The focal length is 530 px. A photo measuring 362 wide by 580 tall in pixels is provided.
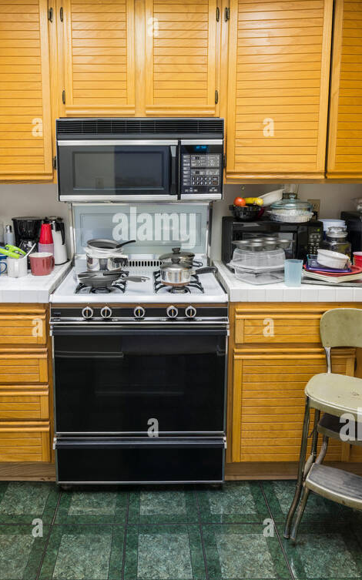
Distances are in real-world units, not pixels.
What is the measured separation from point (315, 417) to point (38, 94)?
6.76ft

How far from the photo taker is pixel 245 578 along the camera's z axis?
2.06 m

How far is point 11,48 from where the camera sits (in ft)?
8.29

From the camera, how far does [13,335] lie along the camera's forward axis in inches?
96.8

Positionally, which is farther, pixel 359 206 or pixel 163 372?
pixel 359 206

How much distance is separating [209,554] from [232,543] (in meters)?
0.12

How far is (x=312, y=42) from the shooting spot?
8.45 feet

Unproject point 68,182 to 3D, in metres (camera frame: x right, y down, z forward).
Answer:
(-0.56, -0.54, 2.60)

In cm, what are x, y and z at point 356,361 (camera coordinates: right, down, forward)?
(83, 34, 260)

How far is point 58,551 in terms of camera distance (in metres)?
2.17

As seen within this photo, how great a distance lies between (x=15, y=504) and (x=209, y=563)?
0.94 metres

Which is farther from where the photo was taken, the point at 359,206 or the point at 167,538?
the point at 359,206

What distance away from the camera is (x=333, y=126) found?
2673mm

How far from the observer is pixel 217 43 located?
2574 mm

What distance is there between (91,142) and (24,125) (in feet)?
1.21

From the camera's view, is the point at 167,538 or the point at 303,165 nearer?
the point at 167,538

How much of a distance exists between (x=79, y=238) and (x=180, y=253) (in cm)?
57

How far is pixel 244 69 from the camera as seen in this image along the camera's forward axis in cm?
261

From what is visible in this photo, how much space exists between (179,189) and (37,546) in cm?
171

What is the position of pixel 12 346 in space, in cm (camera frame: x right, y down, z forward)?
(-80, 27, 247)

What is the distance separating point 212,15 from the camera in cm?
254
